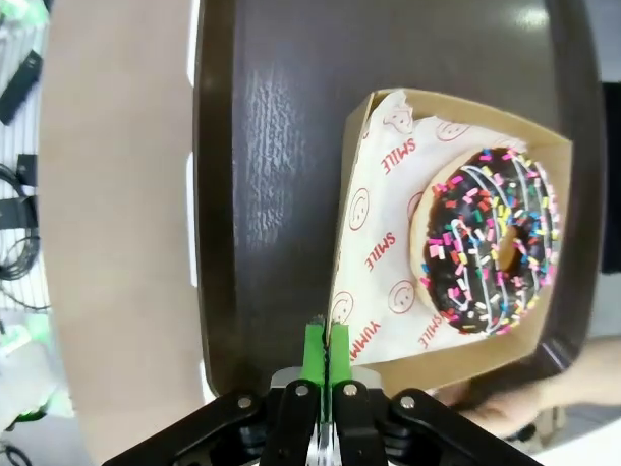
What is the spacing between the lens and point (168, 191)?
43.3cm

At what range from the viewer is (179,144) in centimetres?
42.7

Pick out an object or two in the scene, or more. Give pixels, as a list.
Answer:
- printed paper liner [380,248]
- sprinkled chocolate donut [490,239]
- cardboard tray [456,113]

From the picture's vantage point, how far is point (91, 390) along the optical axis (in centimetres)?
45.8

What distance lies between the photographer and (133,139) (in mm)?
422

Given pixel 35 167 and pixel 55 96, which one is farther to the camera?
pixel 35 167

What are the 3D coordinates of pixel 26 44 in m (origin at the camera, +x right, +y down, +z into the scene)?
(-0.568, -0.386, 0.509)

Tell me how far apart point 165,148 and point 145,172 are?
0.040 metres

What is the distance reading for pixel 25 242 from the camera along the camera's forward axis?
0.553 metres

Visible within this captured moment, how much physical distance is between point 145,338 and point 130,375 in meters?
0.070

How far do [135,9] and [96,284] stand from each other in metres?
0.381

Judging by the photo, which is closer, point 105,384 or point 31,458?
point 105,384

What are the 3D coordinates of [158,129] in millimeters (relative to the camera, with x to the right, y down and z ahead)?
(-190, -130, 423)

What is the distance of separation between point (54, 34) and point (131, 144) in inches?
9.40

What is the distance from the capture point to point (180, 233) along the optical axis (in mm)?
440

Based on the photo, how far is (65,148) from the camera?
416 mm

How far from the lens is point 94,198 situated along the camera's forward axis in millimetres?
427

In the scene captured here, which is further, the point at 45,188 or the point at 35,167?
the point at 35,167
